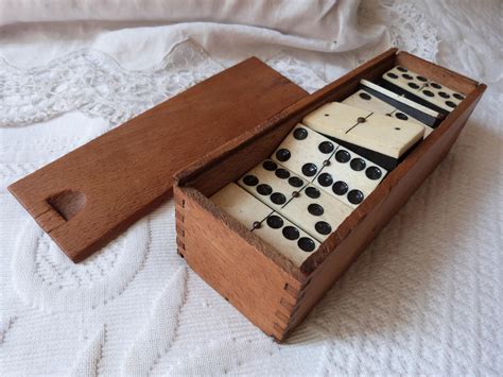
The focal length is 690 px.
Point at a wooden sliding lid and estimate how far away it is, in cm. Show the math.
Position in the image: (146, 157)
Edge pixels: (38, 223), (278, 74)
Span in pixels = √((278 - 38)² + (223 - 74)²) = 282 px
Physical span ≈ 11.9 cm
Depth = focal length × physical span / span in pixels = 690 × 11.9 / 282 = 29.1 cm
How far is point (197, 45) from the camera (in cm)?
35.7
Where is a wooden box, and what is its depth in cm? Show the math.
Position in the image: (259, 259)
Edge pixels: (206, 280), (463, 76)
Span in pixels = √((463 - 206)² + (280 - 76)²) = 328 px
Physical span ≈ 11.6 cm
Depth = focal length × physical span / span in pixels = 690 × 11.6 / 328 = 24.4 cm
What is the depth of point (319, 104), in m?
0.279
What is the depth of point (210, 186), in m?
0.248
